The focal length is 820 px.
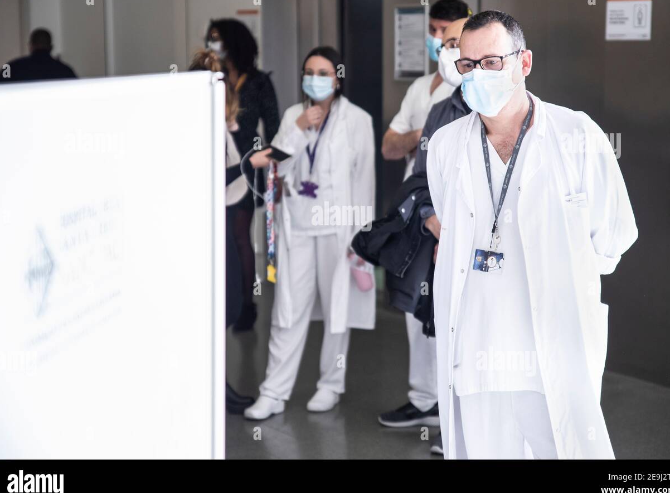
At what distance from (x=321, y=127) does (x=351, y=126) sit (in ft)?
0.52

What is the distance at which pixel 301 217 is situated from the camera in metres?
4.27

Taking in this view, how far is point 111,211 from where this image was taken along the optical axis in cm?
92

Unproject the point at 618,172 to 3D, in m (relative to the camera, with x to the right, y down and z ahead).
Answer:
(0.82, -0.21, 2.35)

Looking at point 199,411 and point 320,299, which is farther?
point 320,299

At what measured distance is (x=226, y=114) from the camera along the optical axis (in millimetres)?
4146

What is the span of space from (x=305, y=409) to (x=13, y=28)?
304 centimetres

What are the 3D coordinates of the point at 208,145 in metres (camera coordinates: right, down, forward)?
(-0.16, -0.13, 1.05)

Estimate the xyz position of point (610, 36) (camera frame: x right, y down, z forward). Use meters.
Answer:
(1.59, -1.21, 4.70)

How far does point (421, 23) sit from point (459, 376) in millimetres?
4050

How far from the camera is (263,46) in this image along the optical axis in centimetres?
663

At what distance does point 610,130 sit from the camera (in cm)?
476

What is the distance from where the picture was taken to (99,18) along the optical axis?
18.8ft

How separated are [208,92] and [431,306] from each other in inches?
85.3

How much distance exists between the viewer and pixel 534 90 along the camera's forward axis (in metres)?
5.00

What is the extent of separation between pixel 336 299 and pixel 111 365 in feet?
10.8

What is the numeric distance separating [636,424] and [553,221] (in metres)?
2.25

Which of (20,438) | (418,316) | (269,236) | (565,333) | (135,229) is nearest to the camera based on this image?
(20,438)

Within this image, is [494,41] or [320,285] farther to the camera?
[320,285]

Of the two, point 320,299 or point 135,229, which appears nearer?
point 135,229

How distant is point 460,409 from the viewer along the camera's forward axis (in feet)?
8.23

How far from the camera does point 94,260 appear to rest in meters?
0.90

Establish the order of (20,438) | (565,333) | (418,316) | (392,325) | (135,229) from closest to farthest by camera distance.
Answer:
(20,438)
(135,229)
(565,333)
(418,316)
(392,325)
